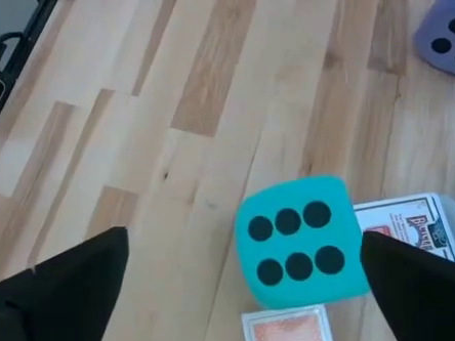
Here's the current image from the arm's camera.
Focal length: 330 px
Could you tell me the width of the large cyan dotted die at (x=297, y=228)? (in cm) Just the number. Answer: 7.7
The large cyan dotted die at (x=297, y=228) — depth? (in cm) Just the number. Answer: 21.0
